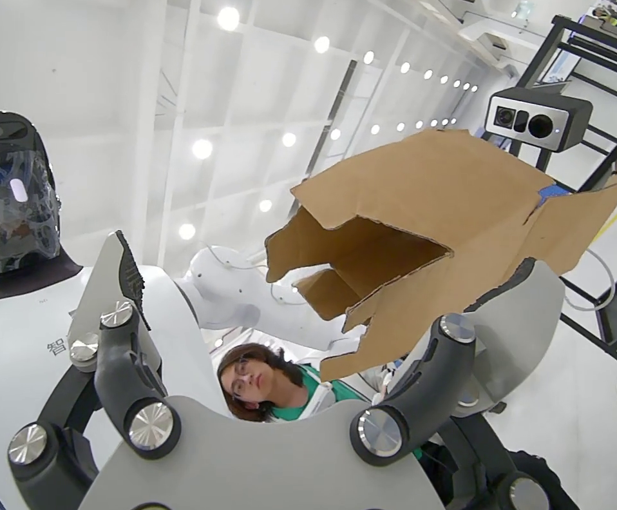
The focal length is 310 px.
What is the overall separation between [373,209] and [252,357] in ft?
3.083

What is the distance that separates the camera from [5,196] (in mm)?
335

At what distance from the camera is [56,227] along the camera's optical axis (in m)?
0.393

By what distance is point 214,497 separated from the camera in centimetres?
5.3

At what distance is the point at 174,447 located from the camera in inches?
2.30

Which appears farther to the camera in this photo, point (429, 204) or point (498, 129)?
point (498, 129)

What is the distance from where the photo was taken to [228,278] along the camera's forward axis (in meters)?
0.512

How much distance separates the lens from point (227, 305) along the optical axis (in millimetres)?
513

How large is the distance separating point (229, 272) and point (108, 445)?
285 mm

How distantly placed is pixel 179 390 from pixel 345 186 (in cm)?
29.2

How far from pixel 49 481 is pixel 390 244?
0.210 m

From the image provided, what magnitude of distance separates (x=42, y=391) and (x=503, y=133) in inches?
17.44

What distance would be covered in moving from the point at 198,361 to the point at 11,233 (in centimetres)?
28.4

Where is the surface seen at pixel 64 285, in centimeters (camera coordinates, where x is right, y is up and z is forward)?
(-27.9, -3.8, 32.3)

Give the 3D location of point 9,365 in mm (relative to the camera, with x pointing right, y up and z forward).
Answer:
(-260, -99, 243)

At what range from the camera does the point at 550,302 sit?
9.1 cm

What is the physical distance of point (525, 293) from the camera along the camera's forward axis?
91 mm

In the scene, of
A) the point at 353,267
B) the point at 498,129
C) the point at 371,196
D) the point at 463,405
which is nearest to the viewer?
the point at 463,405

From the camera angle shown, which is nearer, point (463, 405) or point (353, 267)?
point (463, 405)

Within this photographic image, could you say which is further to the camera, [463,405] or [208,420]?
[463,405]

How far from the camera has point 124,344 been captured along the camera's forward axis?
0.076 m

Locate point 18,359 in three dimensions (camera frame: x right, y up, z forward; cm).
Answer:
(-25.5, -9.4, 24.7)

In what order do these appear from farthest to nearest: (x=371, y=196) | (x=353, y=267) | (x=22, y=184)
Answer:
(x=22, y=184) → (x=353, y=267) → (x=371, y=196)
